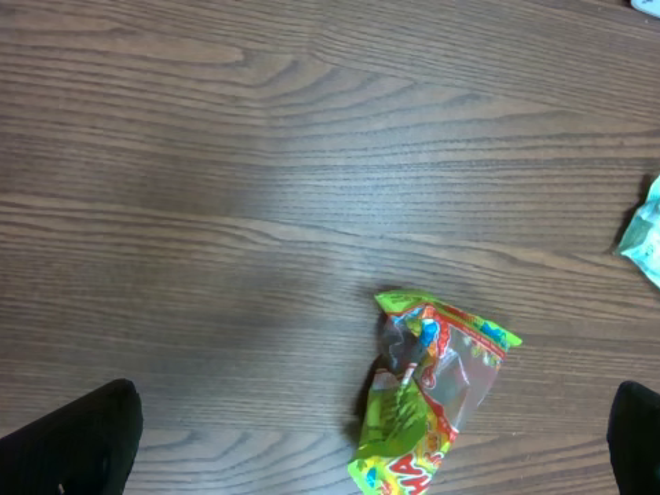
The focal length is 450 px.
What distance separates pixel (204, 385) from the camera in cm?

34.4 centimetres.

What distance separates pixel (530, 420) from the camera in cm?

37.5 centimetres.

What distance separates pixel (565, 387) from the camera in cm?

37.7 centimetres.

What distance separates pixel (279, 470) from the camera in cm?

35.4 centimetres.

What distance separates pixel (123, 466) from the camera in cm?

9.5 centimetres.

